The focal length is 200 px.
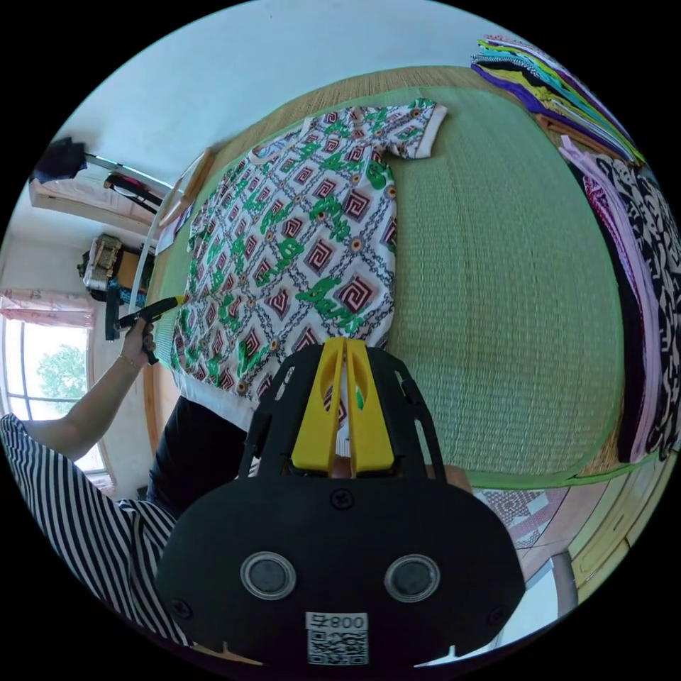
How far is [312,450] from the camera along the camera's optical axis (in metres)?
0.06

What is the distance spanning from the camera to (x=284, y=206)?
1.014 ft

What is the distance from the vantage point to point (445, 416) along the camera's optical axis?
177 mm

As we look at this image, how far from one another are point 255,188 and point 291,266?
312 millimetres

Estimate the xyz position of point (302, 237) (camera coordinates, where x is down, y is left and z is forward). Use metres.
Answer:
(-0.167, 0.061, 0.277)

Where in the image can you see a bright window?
[50,369]

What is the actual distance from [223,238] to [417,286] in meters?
0.47

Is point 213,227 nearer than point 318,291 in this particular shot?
No

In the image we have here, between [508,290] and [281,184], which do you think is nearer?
[508,290]

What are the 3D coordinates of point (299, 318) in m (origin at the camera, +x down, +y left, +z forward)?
(-0.037, 0.057, 0.261)

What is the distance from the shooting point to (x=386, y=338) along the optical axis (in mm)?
210

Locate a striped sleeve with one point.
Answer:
[63,489]

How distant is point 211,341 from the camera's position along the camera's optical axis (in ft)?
1.19

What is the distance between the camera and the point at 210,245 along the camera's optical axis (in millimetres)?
436

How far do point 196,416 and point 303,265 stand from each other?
1.347 ft

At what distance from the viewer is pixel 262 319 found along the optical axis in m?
0.29

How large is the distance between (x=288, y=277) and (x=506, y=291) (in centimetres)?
28.1

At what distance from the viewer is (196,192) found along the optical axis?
58.3 centimetres

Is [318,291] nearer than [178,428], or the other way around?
[318,291]
